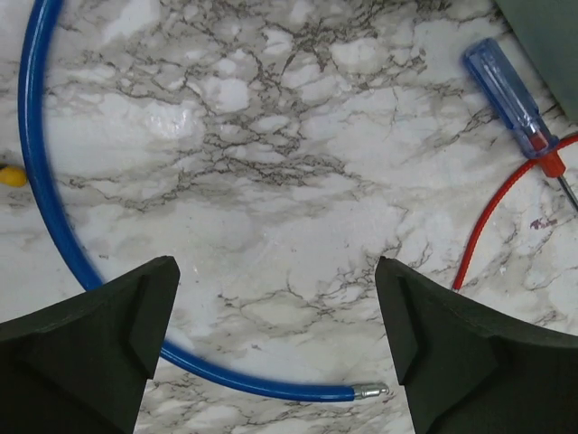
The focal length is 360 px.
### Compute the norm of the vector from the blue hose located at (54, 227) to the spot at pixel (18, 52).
10.8 cm

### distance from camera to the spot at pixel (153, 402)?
28.8 cm

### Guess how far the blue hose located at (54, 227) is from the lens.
23.5 cm

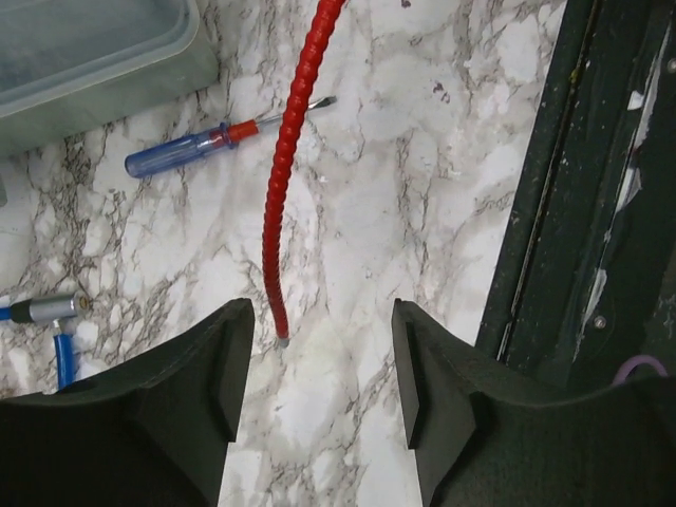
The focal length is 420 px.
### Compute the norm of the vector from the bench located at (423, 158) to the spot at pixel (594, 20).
19.7 cm

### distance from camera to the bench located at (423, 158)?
37.7 cm

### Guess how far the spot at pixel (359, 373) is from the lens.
39.3 cm

